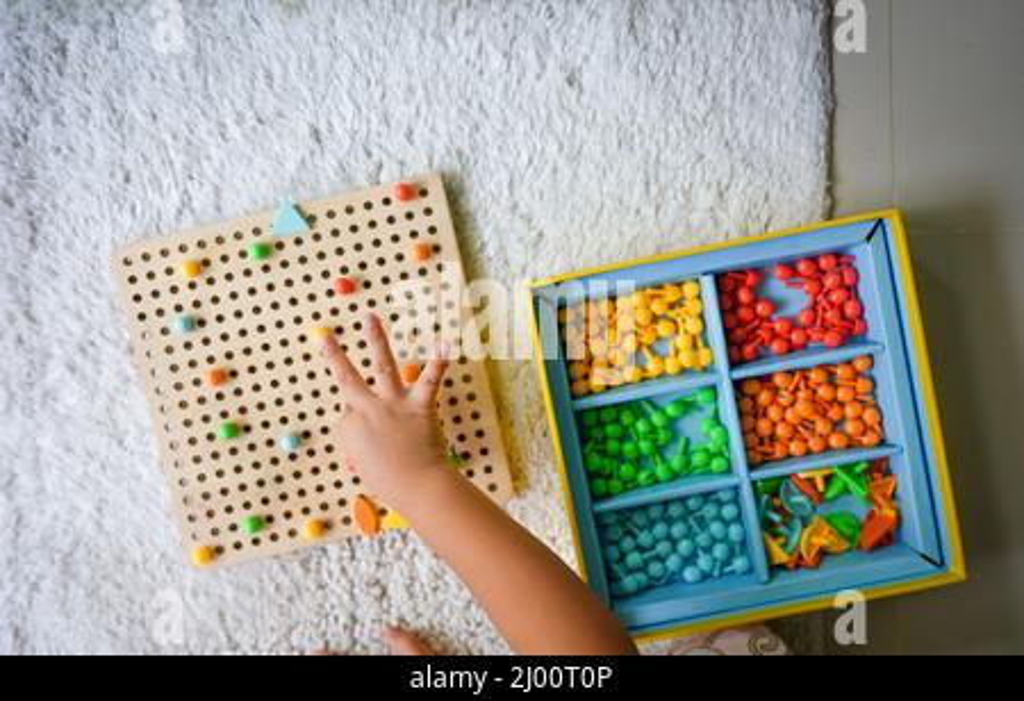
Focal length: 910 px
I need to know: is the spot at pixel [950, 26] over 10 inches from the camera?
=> Yep.
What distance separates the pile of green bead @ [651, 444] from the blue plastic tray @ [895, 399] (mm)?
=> Roughly 156 millimetres.
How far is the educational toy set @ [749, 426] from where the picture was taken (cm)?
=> Roughly 60.2 centimetres.
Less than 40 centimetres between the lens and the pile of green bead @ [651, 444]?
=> Nope.
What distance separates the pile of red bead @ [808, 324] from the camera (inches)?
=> Roughly 23.6 inches.
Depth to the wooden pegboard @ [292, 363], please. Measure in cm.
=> Roughly 61.4 centimetres.
